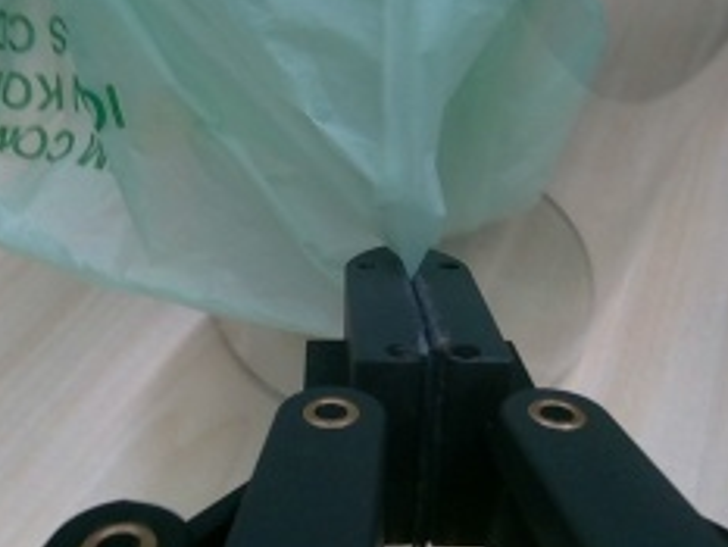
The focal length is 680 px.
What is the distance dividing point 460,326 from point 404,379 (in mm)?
12

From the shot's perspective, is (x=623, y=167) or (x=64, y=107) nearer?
(x=64, y=107)

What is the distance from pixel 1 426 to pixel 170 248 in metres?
0.099

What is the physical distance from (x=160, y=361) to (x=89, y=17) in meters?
0.125

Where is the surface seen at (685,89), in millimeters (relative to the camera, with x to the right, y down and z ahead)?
(155, -89, 329)

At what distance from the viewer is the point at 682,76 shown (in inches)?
13.26

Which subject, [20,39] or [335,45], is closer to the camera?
[335,45]

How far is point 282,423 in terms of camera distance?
7.1 cm

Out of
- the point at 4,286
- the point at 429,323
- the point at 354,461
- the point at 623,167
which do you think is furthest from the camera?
the point at 623,167

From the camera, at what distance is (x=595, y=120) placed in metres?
0.312

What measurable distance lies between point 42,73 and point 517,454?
0.459 feet

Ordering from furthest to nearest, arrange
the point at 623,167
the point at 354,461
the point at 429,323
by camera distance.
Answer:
the point at 623,167 → the point at 429,323 → the point at 354,461

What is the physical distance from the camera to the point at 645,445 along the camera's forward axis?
0.206m

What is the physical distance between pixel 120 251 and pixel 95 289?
0.302 feet

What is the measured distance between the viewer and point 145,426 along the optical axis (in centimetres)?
20.9

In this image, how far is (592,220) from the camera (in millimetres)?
270

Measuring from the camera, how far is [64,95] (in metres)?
0.156

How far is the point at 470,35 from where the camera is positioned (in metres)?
0.101

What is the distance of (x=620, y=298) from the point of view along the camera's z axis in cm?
24.4

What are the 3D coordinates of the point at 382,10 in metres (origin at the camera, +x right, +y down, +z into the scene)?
(0.003, -0.039, 0.100)

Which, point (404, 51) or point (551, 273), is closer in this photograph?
point (404, 51)

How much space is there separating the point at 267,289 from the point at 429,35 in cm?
8.2

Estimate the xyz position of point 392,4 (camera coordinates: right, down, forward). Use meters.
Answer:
(0.004, -0.040, 0.099)
